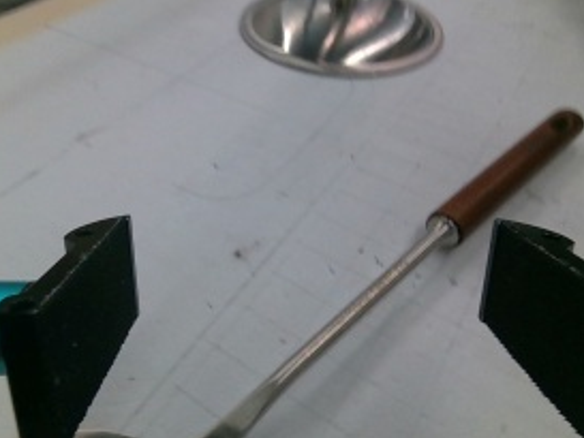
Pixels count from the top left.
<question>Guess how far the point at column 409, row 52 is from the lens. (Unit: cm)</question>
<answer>31.8 cm.</answer>
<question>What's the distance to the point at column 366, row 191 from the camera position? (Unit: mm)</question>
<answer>228 mm.</answer>
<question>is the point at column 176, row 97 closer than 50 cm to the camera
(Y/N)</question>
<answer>Y.</answer>
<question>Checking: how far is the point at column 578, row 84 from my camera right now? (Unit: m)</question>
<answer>0.309 m.</answer>
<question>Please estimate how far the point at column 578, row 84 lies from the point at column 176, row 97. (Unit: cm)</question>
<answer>25.6 cm.</answer>
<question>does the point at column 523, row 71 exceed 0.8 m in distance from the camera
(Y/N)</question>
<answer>N.</answer>
